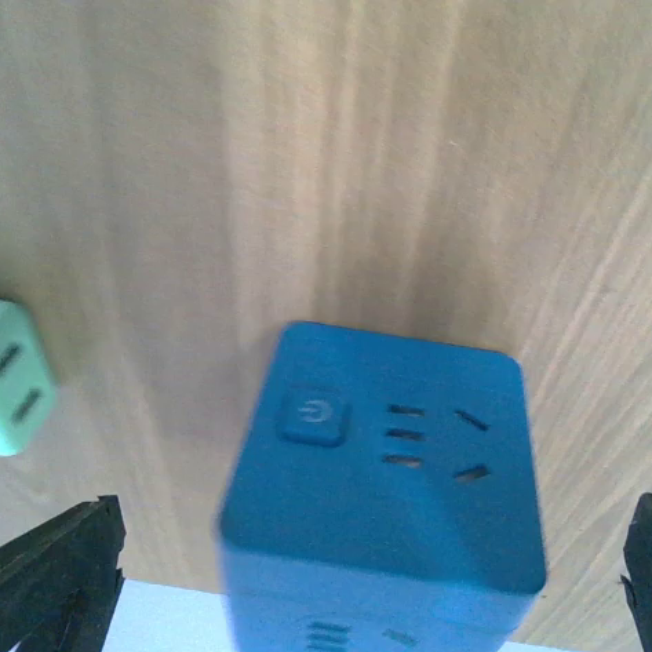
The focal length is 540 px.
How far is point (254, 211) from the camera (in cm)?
11.6
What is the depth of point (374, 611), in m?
0.097
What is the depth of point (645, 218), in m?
0.107
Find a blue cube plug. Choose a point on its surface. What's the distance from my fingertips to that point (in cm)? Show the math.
Where the fingertips would meet: at (371, 530), depth ≈ 9.5 cm
Blue cube plug: at (379, 523), depth ≈ 9.4 cm
Forward = object depth - fingertip depth = 9.4 - 9.5 = -0.1 cm
Right of the fingertips ≈ 0.1 cm
Down from the fingertips ≈ -0.2 cm
Straight-line distance = √(forward² + right² + down²) = √((-0.1)² + 0.1² + (-0.2)²) = 0.2 cm
